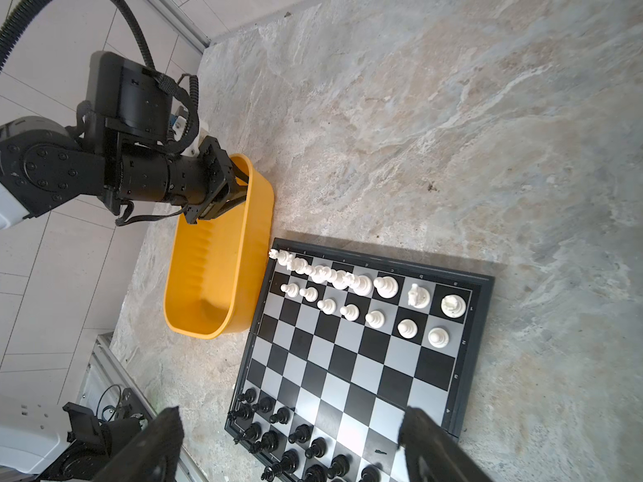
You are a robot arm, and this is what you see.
1. If the white pawn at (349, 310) were picked up and set down at the white chessmen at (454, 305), which way would it have moved across the image: left or right?
right
2. Looking from the gripper camera, is the board at (338, 371) or the yellow tray at (219, 250) the one farther from the fingertips?
the yellow tray
3. Along the camera's depth axis, is the white pawn closer or farther than the yellow tray at (219, 250)?
closer
4. is the white chessmen farther from the camera than the yellow tray at (219, 250) or closer? one word please
closer
